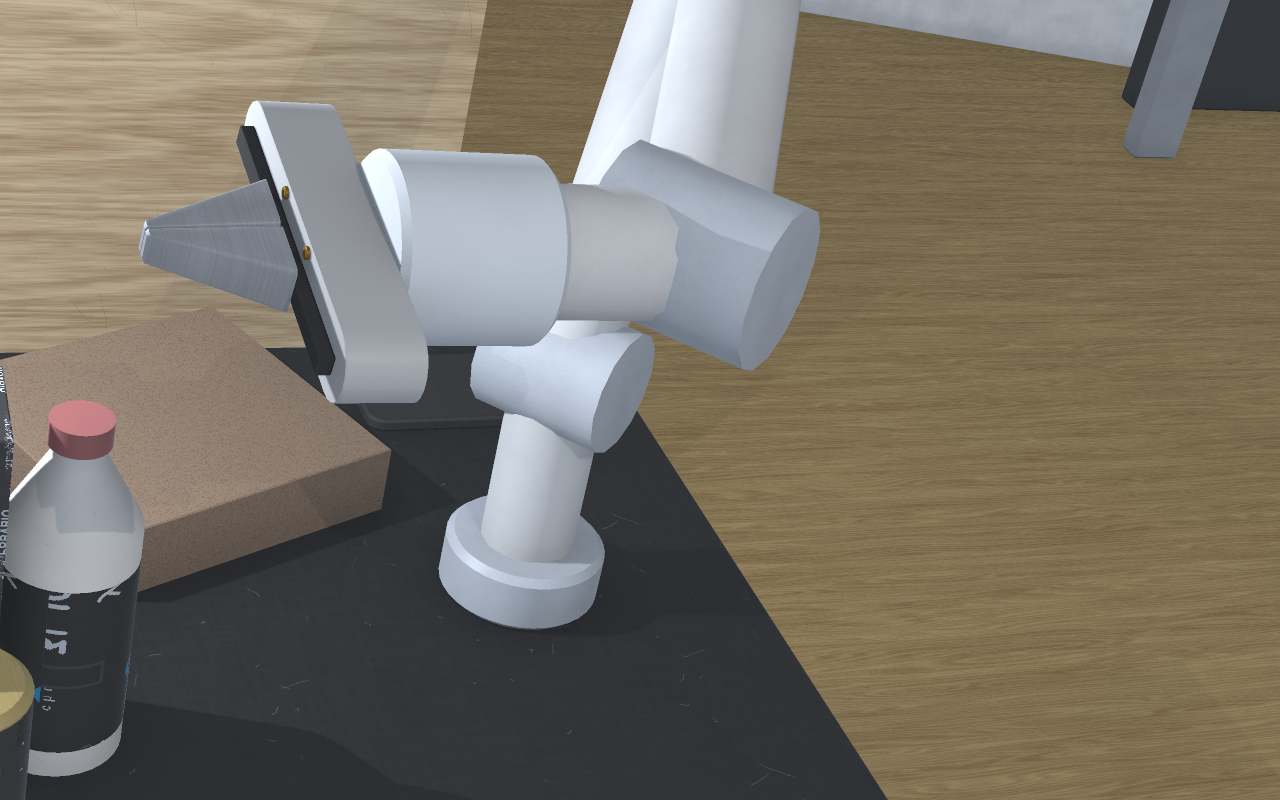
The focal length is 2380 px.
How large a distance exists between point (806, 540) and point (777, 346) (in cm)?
42.0

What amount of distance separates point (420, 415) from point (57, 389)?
231 mm

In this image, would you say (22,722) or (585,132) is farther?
(585,132)

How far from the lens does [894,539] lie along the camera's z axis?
2614 millimetres

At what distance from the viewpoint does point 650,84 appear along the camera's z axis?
122.1 centimetres

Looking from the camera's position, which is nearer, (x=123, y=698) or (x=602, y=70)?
(x=123, y=698)

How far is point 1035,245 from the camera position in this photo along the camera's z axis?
3339 millimetres

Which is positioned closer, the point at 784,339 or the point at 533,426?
the point at 533,426

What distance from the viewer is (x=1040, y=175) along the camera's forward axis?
139.88 inches

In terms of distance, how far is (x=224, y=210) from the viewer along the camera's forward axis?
861 millimetres

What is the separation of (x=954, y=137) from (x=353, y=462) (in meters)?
2.383

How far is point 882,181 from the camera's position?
11.219ft

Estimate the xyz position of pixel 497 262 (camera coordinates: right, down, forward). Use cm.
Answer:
(-5.2, -5.0, 86.9)

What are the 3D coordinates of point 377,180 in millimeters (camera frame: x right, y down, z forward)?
(-97, -81, 878)

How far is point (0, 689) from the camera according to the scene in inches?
39.81

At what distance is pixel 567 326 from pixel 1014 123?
8.397 ft

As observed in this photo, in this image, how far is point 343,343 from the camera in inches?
32.32
